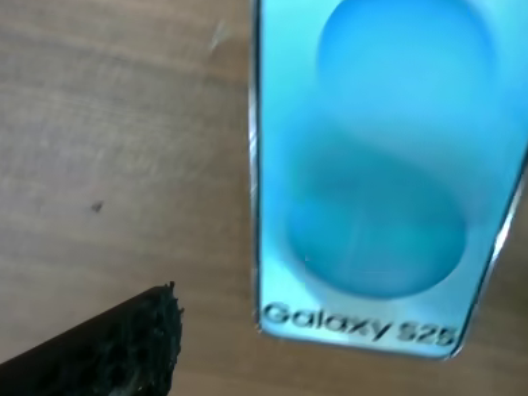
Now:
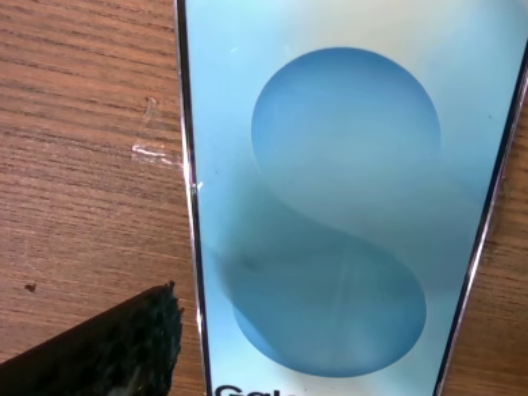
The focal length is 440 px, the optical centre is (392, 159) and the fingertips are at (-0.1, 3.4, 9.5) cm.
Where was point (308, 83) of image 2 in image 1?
[375, 8]
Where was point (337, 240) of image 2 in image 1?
[388, 168]
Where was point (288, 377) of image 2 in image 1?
[331, 298]
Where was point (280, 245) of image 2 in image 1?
[334, 170]
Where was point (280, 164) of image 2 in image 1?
[341, 90]
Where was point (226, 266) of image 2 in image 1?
[282, 190]
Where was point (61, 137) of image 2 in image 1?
[130, 61]
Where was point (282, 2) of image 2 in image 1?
out of view
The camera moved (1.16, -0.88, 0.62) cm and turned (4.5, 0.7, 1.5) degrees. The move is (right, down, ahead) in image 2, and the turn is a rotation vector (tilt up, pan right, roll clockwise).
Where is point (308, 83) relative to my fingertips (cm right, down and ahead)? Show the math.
Match in image 1: (375, 8)
Lens distortion: small
Corrected for the turn = (375, 8) rotated by (-4.5, -0.7, -1.5) degrees = (367, 46)
Shift in x = 367 − 308 = 59 px
Pixels from centre = 367 − 392 = -25 px
Depth = (focal length × move right − pixels from centre × move ahead) / shift = (440 × 1.16 − (-25) × 0.62) / 59 = (510.4 − (-15.5)) / 59 = 525.9 / 59 = 8.9 cm
Right of the camera = (x − centre x) × depth / focal length = (308 − 392) × 8.9 / 440 = -1.7 cm
Down from the camera = (y − centre y) × depth / focal length = (83 − 159) × 8.9 / 440 = -1.5 cm
From the fingertips = (right, down, depth) − fingertips = (-1.7, -1.5, 8.9) − (-0.1, 3.4, 9.5) = (-1.6, -4.9, -0.6) cm
Between the fingers? no
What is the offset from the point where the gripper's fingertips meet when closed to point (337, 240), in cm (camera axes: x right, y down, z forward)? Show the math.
Match in image 1: (388, 168)
Lens distortion: small
Corrected for the turn = (388, 168) rotated by (-4.5, -0.7, -1.5) degrees = (383, 203)
Shift in x = 383 − 337 = 46 px
Pixels from centre = 383 − 392 = -9 px
Depth = (focal length × move right − pixels from centre × move ahead) / shift = (440 × 1.16 − (-9) × 0.62) / 46 = (510.4 − (-5.58)) / 46 = 515.98 / 46 = 11.2 cm
Right of the camera = (x − centre x) × depth / focal length = (337 − 392) × 11.2 / 440 = -1.4 cm
Down from the camera = (y − centre y) × depth / focal length = (240 − 159) × 11.2 / 440 = 2.1 cm
From the fingertips = (right, down, depth) − fingertips = (-1.4, 2.1, 11.2) − (-0.1, 3.4, 9.5) = (-1.3, -1.3, 1.7) cm
Between the fingers? no
